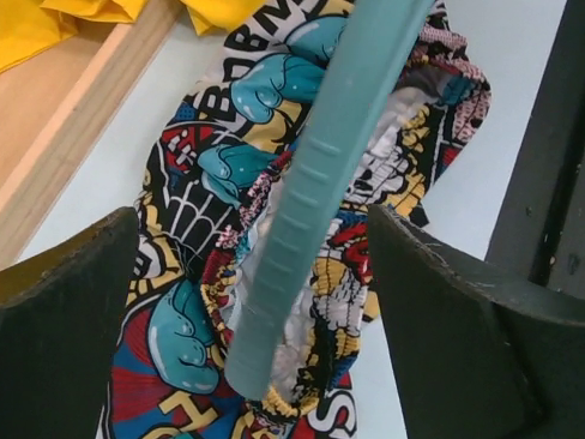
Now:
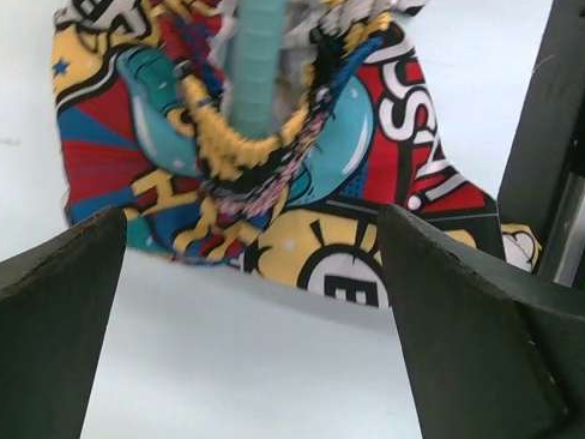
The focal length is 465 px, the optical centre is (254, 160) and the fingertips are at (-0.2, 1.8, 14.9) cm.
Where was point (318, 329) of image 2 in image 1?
out of view
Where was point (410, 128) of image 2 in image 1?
[330, 423]
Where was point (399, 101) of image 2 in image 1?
[325, 399]
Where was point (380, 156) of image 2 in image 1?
out of view
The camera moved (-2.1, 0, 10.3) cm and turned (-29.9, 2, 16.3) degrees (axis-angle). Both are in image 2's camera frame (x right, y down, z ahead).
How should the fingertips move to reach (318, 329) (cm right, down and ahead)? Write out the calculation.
Match in image 1: out of view, so can't triangulate
Depth ≈ 29.7 cm
Right of the camera = (x − centre x) × depth ÷ focal length = (318 − 254) × 29.7 ÷ 465 = 4.1 cm
Down from the camera = (y − centre y) × depth ÷ focal length = (329 − 160) × 29.7 ÷ 465 = 10.8 cm
From the fingertips = (right, down, depth) − fingertips = (4.1, 10.8, 29.7) − (-0.2, 1.8, 14.9) = (4.3, 9.0, 14.8) cm
Between the fingers? no
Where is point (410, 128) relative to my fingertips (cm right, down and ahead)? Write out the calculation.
Match in image 1: (330, 423)
Lens distortion: small
Without the rotation = (330, 423) rotated by (29.9, -2, -16.3) degrees = (335, 134)
Disparity in x = 335 − 410 = -75 px
Pixels from centre = 335 − 254 = 81 px
Depth = (focal length × move right − pixels from centre × move ahead) ÷ disparity = (465 × (-2.1) − 81 × 10.3) ÷ (-75) = (-976.5 − 834.3) ÷ (-75) = -1810.8 ÷ (-75) = 24.1 cm
Right of the camera = (x − centre x) × depth ÷ focal length = (410 − 254) × 24.1 ÷ 465 = 8.1 cm
Down from the camera = (y − centre y) × depth ÷ focal length = (128 − 160) × 24.1 ÷ 465 = -1.7 cm
From the fingertips = (right, down, depth) − fingertips = (8.1, -1.7, 24.1) − (-0.2, 1.8, 14.9) = (8.3, -3.5, 9.2) cm
Between the fingers? no
